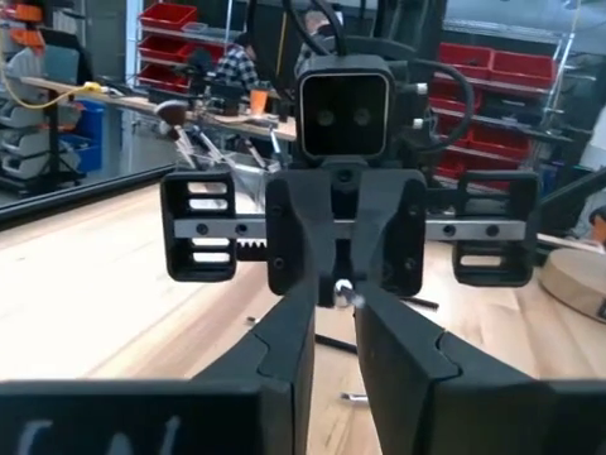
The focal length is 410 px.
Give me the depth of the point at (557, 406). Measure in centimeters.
3.5 cm

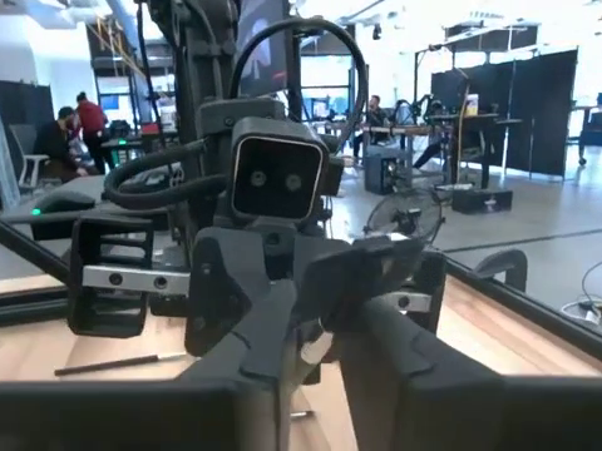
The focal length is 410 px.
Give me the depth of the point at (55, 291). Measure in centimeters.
54.8 cm

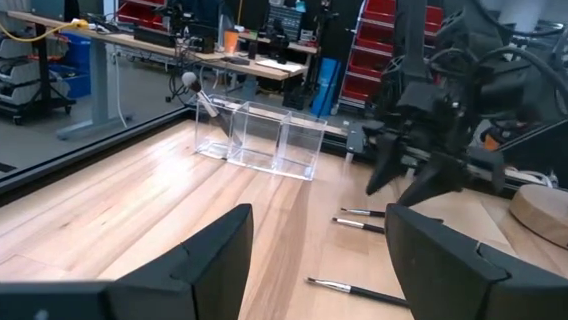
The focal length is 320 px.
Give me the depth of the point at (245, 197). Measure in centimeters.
39.2 cm

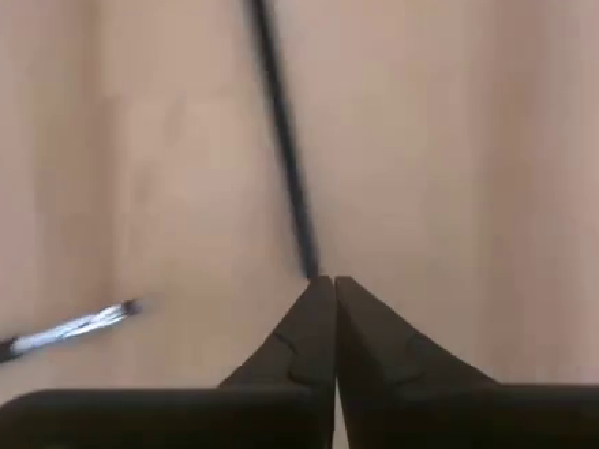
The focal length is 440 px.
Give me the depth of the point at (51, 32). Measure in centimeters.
12.4 cm

